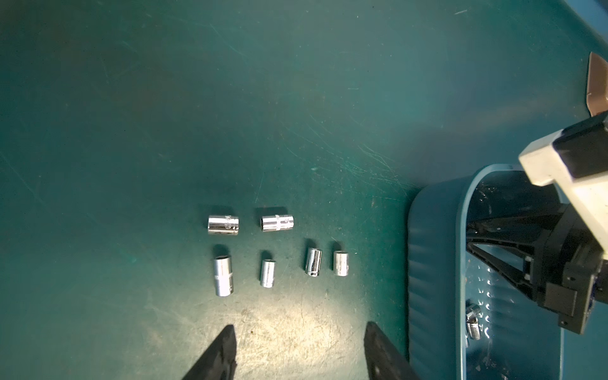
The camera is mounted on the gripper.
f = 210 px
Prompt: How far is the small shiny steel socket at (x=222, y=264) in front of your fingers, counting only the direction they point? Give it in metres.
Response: 0.051

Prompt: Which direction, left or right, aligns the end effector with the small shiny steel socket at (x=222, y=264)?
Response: left

